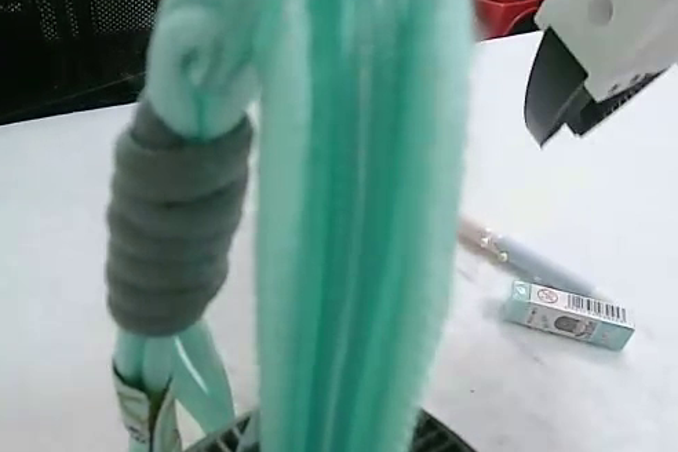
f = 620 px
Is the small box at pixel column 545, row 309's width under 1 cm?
No.

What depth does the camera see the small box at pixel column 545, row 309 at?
12.3 in.

